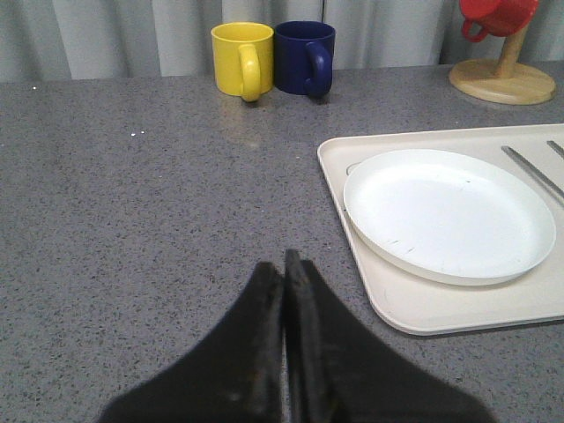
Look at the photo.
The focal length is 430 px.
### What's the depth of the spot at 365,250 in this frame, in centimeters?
37.6 centimetres

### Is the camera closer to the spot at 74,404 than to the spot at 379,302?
yep

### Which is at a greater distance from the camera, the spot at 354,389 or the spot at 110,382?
the spot at 110,382

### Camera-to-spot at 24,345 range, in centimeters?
30.3 centimetres

